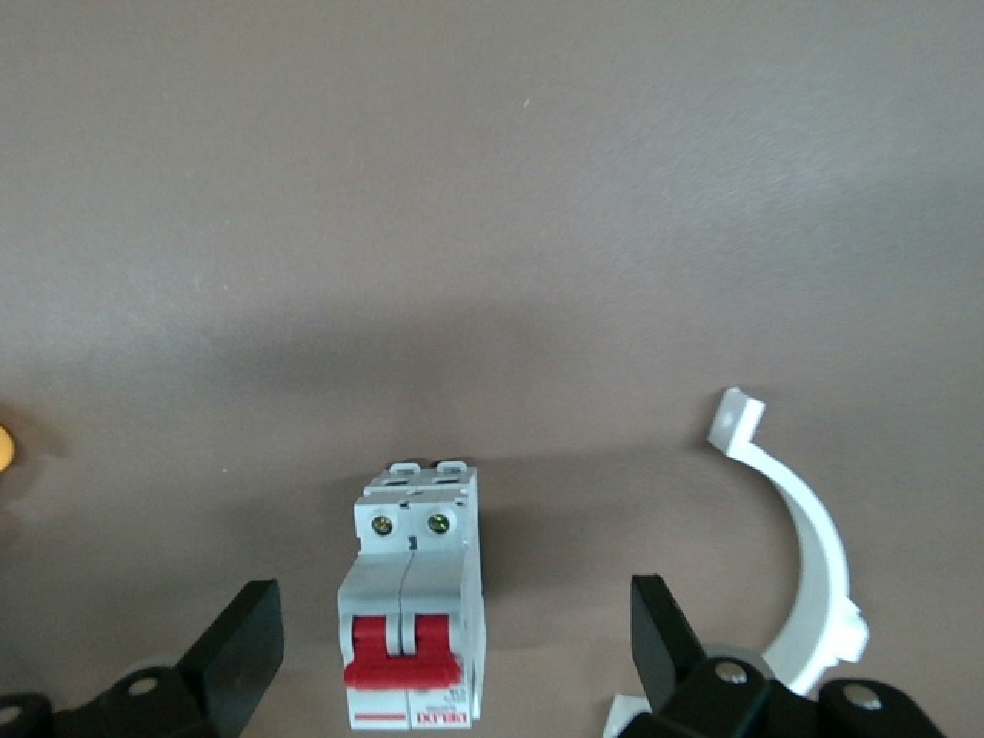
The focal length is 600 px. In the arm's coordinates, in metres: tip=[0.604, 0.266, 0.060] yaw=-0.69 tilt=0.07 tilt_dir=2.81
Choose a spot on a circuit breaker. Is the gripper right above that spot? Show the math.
Circuit breaker: at (408, 615)
Where the gripper would land: (458, 580)
Error right in the picture ≈ -0.013 m
Error up in the picture ≈ -0.007 m
Picture right, in the arm's axes = (cos(yaw), sin(yaw)) = (cos(-0.69), sin(-0.69)) = (0.771, -0.637)
Picture up, in the arm's axes = (-sin(yaw), cos(yaw)) = (0.637, 0.771)
Move = error right * picture right + error up * picture up = -0.013 * (0.771, -0.637) + (-0.007) * (0.637, 0.771) = (-0.014, 0.003) m
Target = tip + move = (0.604, 0.266) + (-0.014, 0.003) = (0.590, 0.269) m
Distance to move = sqrt((-0.014)^2 + 0.003^2) = 0.014 m
Lined up (within 0.02 m)? 0.014 < 0.02, so yes
